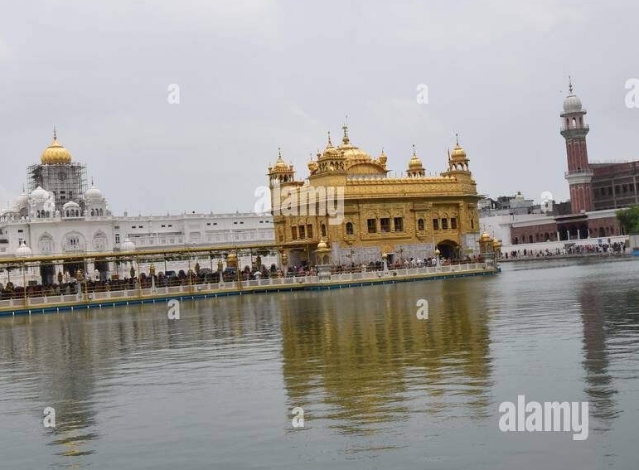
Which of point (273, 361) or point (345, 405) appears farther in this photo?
point (273, 361)

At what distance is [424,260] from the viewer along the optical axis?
7012cm

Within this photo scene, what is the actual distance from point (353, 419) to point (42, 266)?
6945 centimetres

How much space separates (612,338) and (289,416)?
929 cm

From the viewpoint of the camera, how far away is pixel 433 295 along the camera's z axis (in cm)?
4164

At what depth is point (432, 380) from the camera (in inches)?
571

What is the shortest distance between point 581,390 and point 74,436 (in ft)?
22.7

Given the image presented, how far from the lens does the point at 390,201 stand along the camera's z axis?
235 feet

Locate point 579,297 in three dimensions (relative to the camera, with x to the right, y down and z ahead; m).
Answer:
(9.22, 2.20, 32.64)

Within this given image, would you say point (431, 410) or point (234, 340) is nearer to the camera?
point (431, 410)

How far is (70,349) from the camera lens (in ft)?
78.9

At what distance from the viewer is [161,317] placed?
37.0 metres

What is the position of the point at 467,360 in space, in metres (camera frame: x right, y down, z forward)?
(2.70, 2.29, 16.71)

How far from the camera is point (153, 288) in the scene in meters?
54.2

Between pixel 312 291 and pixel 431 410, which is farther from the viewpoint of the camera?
pixel 312 291

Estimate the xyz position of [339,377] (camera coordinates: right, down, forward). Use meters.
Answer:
(0.33, 2.40, 15.42)

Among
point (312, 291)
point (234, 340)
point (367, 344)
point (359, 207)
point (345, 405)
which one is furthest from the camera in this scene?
point (359, 207)

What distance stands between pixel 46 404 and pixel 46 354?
29.3 feet

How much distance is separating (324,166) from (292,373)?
55386 millimetres

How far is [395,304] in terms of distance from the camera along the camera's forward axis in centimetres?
3593

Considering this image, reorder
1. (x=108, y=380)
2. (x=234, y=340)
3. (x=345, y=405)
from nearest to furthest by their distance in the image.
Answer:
(x=345, y=405) → (x=108, y=380) → (x=234, y=340)

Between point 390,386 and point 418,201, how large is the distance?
195 feet

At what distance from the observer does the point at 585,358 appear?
16.1 meters
